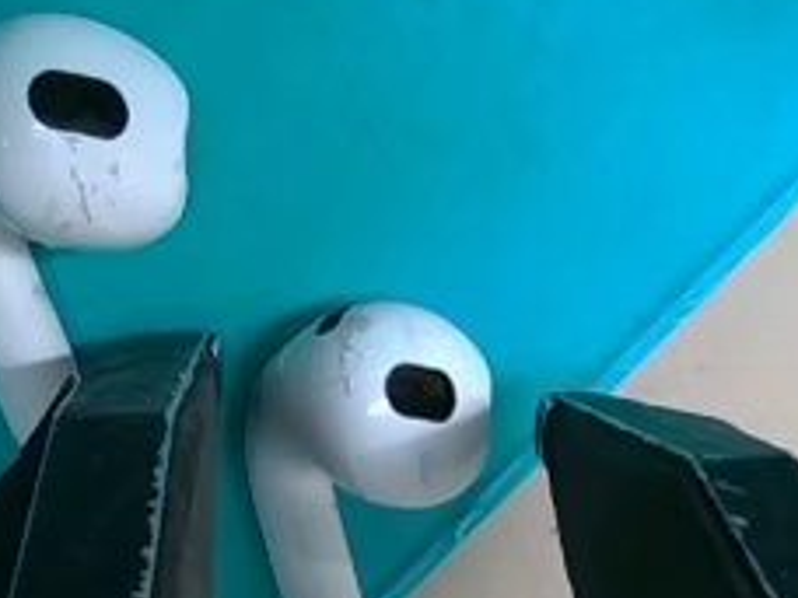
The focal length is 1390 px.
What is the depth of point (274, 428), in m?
0.103
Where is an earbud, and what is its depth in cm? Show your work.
Position in the image: (376, 396)
Opposite edges: (273, 571), (440, 320)
Size in the image = sqrt((440 - 273)**2 + (571 - 320)**2) = 301 px
True size ~ 2.3 cm
Depth = focal length * true size / size in the image = 1390 * 2.3 / 301 = 10.6 cm
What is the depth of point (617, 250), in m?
0.111
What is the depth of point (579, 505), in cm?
10.8
